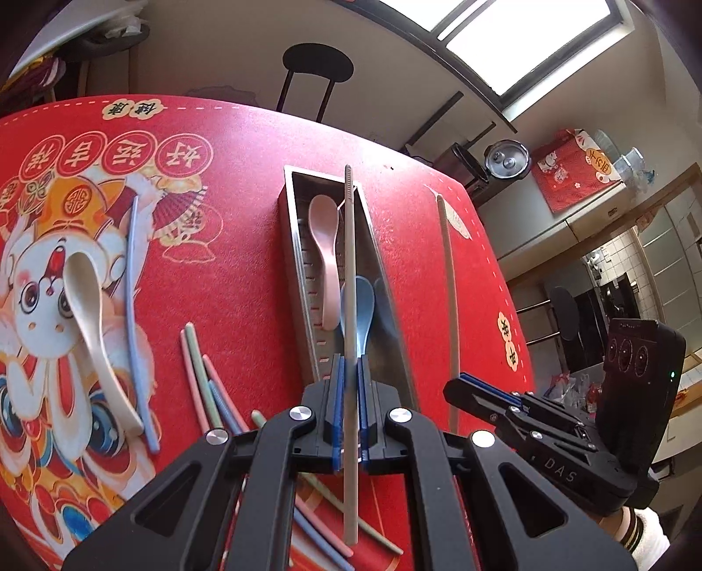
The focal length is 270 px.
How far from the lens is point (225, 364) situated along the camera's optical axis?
0.194 m

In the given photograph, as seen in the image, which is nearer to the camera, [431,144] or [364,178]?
[364,178]

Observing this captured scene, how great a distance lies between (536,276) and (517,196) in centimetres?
78.4

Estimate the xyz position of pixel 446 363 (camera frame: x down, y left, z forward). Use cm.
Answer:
(9.2, -12.7, 32.6)

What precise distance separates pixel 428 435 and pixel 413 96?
1.374 metres

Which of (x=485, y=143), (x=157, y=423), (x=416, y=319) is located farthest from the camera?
(x=485, y=143)

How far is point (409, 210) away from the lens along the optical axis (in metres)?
0.418

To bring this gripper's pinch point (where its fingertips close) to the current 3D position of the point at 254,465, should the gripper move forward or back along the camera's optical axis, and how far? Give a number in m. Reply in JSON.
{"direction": "back", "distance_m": 0.075}

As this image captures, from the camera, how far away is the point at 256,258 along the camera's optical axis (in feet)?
0.801

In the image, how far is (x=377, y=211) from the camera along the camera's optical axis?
371 millimetres

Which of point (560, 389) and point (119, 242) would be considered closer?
point (119, 242)

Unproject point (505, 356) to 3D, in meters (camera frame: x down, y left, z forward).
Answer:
(0.114, -0.281, 0.417)

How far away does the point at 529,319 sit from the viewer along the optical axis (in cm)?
233.7

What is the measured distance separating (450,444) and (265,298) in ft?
0.653

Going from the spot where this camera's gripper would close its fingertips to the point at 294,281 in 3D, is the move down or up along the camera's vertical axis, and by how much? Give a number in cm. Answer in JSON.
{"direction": "up", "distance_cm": 4.5}

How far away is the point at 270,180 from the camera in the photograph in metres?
0.290

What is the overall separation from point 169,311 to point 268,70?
1.058 metres

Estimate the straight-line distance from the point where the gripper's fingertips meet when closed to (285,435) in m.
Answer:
0.064

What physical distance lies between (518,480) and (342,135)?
48.9 cm

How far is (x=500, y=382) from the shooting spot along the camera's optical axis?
38.1cm

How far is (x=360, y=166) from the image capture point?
398 millimetres

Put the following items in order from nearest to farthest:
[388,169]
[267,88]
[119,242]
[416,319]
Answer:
[119,242], [416,319], [388,169], [267,88]

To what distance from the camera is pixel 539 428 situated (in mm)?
108

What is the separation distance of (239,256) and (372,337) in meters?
0.153

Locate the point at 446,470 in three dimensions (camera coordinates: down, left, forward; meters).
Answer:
(0.045, -0.025, 0.054)

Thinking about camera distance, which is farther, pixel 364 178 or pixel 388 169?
pixel 388 169

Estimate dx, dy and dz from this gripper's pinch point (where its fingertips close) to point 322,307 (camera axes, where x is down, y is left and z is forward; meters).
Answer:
(-0.021, 0.024, 0.120)
